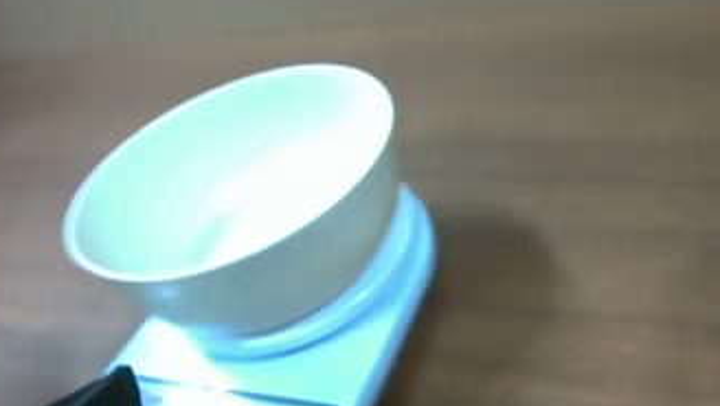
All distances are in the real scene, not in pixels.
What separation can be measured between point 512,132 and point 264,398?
0.24 m

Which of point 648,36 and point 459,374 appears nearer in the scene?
point 459,374

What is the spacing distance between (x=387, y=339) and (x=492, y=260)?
82 millimetres

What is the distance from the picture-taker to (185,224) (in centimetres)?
43.0

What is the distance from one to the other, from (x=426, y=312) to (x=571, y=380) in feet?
0.30

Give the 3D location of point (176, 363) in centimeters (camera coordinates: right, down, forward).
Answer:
(-9.0, 8.1, 39.2)

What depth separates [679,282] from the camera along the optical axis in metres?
0.34

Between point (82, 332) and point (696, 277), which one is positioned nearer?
point (696, 277)

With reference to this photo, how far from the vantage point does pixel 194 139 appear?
436mm

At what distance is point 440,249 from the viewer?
1.378ft

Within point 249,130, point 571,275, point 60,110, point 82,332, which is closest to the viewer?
point 571,275

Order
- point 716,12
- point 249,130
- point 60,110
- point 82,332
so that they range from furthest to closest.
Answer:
1. point 60,110
2. point 716,12
3. point 82,332
4. point 249,130

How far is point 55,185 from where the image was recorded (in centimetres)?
65.0

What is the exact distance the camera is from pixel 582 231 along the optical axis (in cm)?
38.8

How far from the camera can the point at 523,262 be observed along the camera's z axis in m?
0.39

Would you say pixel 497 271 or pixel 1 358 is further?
pixel 1 358

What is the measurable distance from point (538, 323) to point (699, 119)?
7.25 inches

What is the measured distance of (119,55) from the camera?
33.54 inches

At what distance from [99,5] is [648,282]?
71.4cm

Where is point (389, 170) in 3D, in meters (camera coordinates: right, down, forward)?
(0.016, -0.016, 0.350)

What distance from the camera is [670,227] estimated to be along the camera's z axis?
14.45 inches

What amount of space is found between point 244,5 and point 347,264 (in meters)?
0.49

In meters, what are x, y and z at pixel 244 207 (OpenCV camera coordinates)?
(-0.065, 0.002, 0.441)
